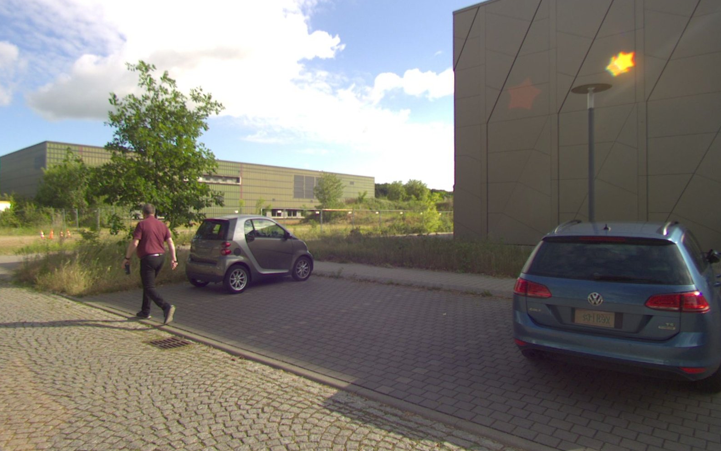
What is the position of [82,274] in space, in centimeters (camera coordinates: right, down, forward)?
(-610, 105, 965)

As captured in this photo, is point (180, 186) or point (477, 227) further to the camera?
point (477, 227)

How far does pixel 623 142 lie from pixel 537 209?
358 cm

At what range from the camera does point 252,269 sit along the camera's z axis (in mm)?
9320

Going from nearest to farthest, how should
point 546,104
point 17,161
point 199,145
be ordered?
point 199,145 < point 546,104 < point 17,161

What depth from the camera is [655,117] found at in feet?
50.9

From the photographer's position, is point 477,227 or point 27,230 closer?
point 477,227

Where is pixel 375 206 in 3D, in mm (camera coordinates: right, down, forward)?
(2386, -3236, 77165)

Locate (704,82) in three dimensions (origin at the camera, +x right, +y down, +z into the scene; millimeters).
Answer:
(10680, -4332, 14708)

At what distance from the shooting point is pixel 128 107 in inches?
447

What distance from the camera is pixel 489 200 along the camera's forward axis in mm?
19011

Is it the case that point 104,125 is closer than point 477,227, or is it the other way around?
point 104,125

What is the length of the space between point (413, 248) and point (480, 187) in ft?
23.6

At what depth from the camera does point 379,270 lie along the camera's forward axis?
1208 cm

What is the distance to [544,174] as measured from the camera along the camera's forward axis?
1766 cm

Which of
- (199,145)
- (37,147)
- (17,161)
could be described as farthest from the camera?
(17,161)

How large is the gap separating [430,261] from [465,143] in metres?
8.87

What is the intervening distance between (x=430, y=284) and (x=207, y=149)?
21.9 ft

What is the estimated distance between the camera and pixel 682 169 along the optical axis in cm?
1511

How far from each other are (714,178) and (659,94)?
3.10 metres

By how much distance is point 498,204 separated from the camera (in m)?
18.8

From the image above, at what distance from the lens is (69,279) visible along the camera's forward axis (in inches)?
374

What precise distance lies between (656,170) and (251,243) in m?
13.6
